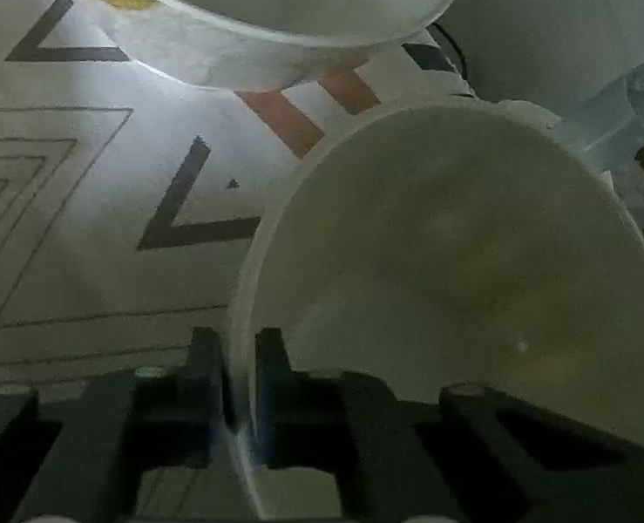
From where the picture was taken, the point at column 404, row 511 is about 3 in away.
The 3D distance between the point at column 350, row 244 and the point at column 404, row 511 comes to 6 in.
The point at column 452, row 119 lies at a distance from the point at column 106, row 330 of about 5 in.
